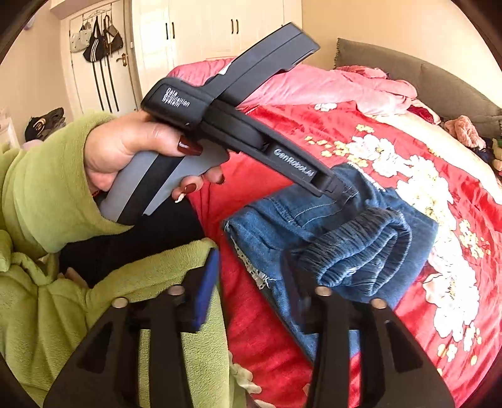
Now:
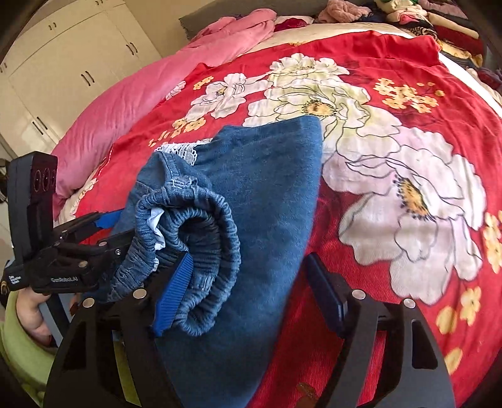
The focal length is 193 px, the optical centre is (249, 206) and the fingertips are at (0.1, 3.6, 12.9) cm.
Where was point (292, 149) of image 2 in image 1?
[427, 234]
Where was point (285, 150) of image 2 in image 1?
[423, 231]
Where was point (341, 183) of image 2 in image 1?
[432, 261]
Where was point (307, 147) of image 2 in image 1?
[432, 237]
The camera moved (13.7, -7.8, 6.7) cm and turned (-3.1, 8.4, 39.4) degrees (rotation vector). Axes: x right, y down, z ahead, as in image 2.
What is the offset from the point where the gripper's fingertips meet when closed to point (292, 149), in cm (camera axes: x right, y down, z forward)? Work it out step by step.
Match in image 1: (427, 234)
Lens distortion: too large to triangulate
Estimated depth ≈ 12.2 cm
Right of the camera ≈ 2.9 cm
Down from the camera ≈ -3.7 cm
From the fingertips = (right, down, depth) - fingertips = (2.9, -3.7, 12.2) - (0.1, 3.6, 12.9) = (2.8, -7.3, -0.7) cm
If I closed now, would that point be between the fingertips? no
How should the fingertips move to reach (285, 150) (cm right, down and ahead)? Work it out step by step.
Match in image 1: (423, 231)
Lens distortion: too large to triangulate
Estimated depth ≈ 12.5 cm
Right of the camera = (x - centre x) × depth / focal length = (285 - 249) × 12.5 / 193 = 2.3 cm
Down from the camera = (y - centre y) × depth / focal length = (150 - 206) × 12.5 / 193 = -3.6 cm
From the fingertips = (right, down, depth) - fingertips = (2.3, -3.6, 12.5) - (0.1, 3.6, 12.9) = (2.2, -7.2, -0.4) cm
If I closed now, would that point be between the fingertips? no
